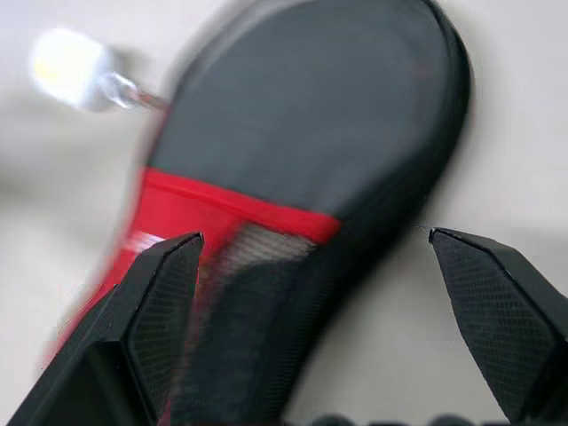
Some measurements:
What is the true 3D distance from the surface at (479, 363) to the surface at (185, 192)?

127 millimetres.

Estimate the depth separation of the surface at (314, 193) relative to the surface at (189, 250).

51 millimetres.

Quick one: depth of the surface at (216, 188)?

155 millimetres.

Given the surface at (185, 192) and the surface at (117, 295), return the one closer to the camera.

The surface at (117, 295).

